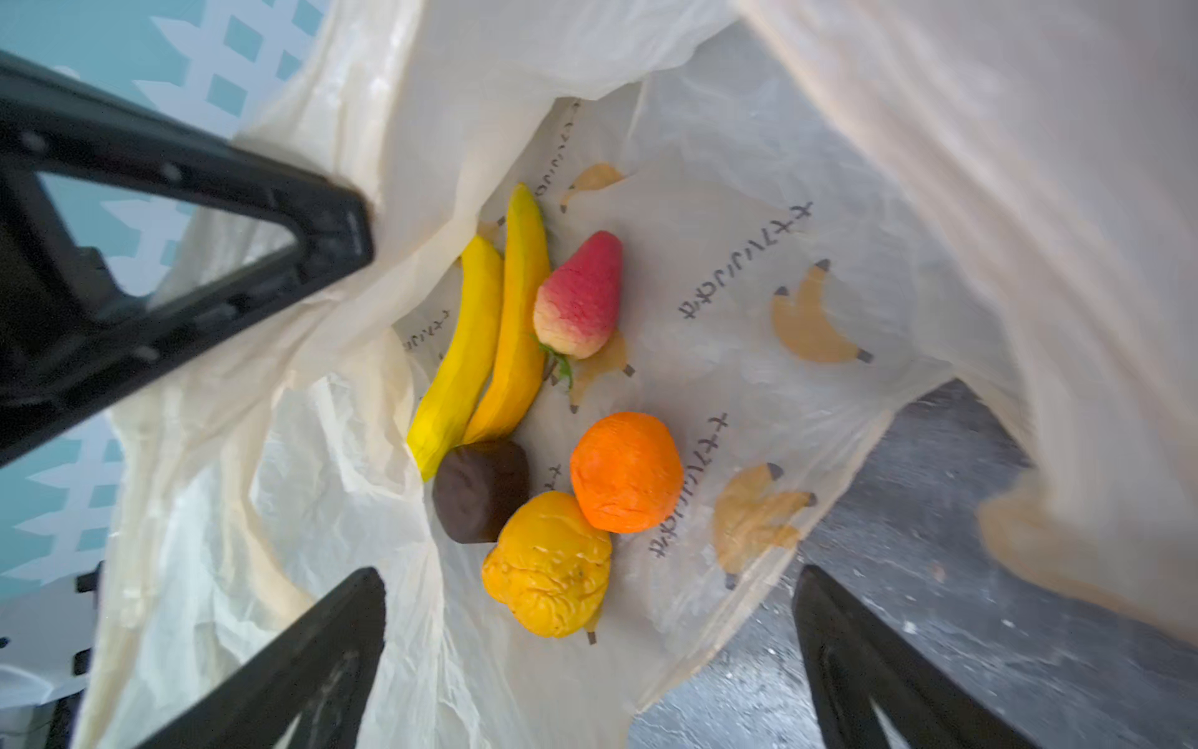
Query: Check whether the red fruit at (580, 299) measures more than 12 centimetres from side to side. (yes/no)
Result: no
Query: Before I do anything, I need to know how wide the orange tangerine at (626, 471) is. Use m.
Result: 0.058 metres
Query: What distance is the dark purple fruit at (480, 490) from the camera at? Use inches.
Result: 9.8 inches
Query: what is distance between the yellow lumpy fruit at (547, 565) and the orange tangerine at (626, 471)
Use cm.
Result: 5.8 centimetres
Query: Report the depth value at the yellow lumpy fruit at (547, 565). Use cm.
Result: 20.8 centimetres
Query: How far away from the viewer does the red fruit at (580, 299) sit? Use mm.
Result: 228 millimetres
